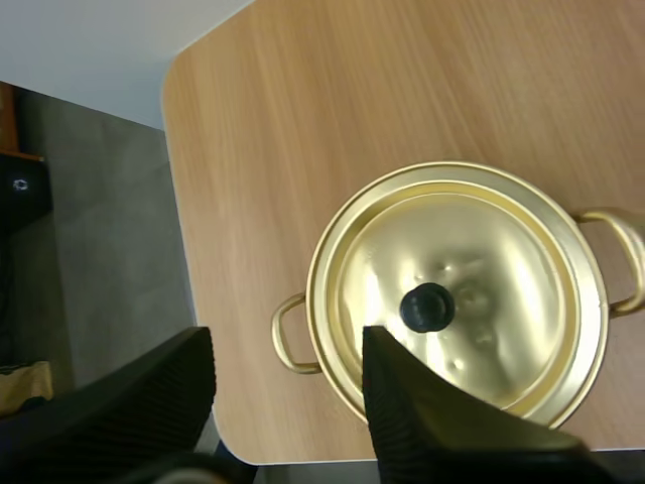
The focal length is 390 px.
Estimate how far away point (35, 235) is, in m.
2.073
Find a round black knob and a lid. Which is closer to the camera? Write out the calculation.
Round black knob: at (426, 310), depth ≈ 20.6 cm
Lid: at (456, 256), depth ≈ 24.4 cm
Comparison: 20.6 < 24.4
Closer: round black knob
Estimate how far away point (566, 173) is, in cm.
26.7
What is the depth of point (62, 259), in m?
1.934
